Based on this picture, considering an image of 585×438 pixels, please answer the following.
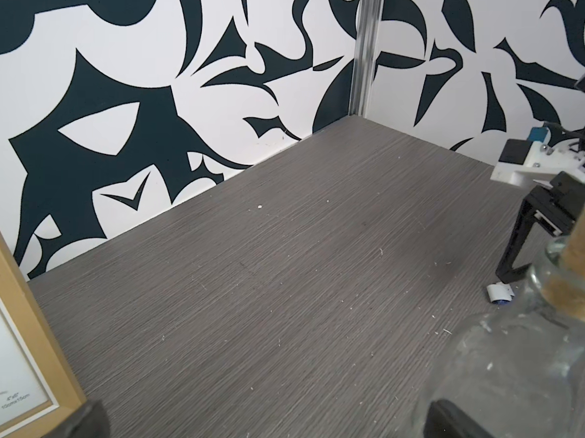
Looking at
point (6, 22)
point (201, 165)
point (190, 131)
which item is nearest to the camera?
point (6, 22)

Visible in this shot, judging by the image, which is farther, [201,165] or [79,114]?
[201,165]

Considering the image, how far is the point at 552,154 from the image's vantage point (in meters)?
0.389

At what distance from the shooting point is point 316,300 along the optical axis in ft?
1.409

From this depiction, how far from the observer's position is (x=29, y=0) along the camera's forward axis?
1.146ft

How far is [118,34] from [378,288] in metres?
0.464

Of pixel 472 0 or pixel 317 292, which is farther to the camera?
pixel 472 0

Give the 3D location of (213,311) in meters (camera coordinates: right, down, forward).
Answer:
(-0.101, 0.111, 0.412)

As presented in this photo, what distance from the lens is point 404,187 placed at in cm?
63.4

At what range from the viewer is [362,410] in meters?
0.330

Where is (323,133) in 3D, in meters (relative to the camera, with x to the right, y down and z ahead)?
(0.068, -0.187, 0.798)

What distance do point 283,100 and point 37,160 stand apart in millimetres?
439

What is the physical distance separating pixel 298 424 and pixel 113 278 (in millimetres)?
316

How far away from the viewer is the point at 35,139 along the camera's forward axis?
40.0 cm

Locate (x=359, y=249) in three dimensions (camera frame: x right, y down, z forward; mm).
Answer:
(97, 44, 500)

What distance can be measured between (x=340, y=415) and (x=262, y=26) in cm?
56.0

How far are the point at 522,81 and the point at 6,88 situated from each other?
30.66 inches

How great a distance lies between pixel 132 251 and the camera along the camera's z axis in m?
0.497

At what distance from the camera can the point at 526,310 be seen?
0.456 feet

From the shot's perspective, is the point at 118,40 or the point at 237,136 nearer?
the point at 118,40

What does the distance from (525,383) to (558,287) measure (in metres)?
0.048

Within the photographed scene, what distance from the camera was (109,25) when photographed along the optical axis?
0.416 m

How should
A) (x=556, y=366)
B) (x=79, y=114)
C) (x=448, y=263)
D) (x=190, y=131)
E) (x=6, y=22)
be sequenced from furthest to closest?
1. (x=190, y=131)
2. (x=448, y=263)
3. (x=79, y=114)
4. (x=6, y=22)
5. (x=556, y=366)
